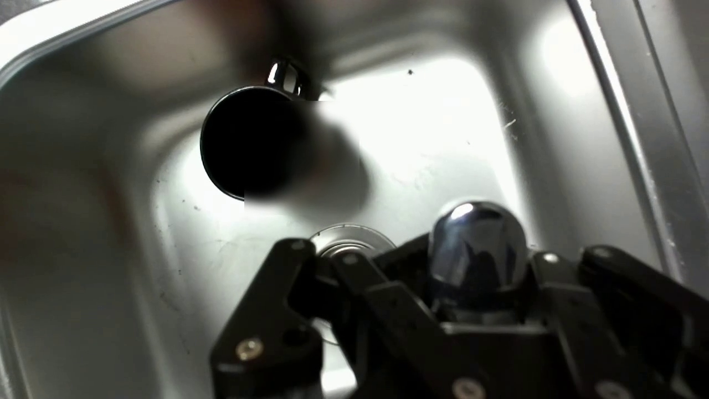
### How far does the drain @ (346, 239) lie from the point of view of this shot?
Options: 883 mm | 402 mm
402 mm

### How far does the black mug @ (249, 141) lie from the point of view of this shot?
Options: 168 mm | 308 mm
308 mm

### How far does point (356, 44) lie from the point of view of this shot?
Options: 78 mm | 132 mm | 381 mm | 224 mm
381 mm

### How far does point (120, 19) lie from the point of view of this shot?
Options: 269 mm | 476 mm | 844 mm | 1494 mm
269 mm

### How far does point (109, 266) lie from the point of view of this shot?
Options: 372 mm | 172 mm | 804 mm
372 mm

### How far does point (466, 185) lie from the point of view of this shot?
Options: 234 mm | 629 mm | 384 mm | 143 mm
384 mm

